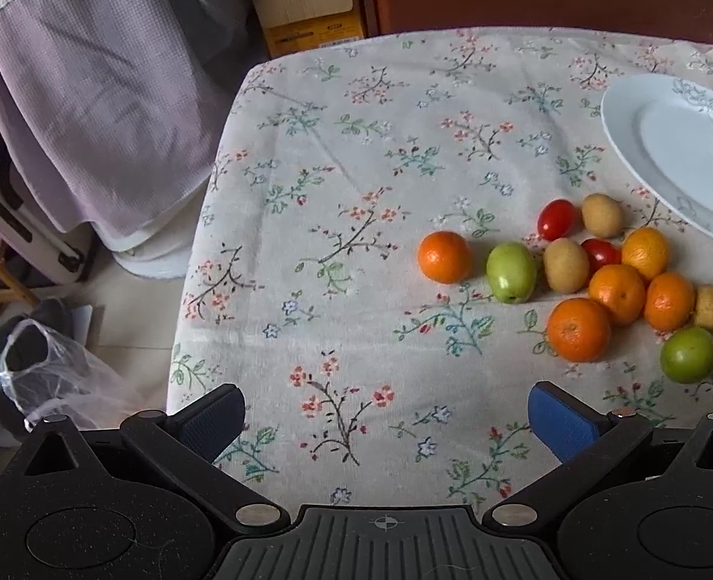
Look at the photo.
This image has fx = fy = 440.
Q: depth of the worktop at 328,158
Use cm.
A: It's about 31.0 cm away.
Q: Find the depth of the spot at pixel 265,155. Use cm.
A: 31.9 cm, roughly.
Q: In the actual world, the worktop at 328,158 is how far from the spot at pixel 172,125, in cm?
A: Close to 30.4 cm.
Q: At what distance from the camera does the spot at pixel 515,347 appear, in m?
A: I'd estimate 0.215 m.
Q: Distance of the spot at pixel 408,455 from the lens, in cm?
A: I'd say 19.5 cm.
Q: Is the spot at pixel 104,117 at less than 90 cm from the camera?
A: yep
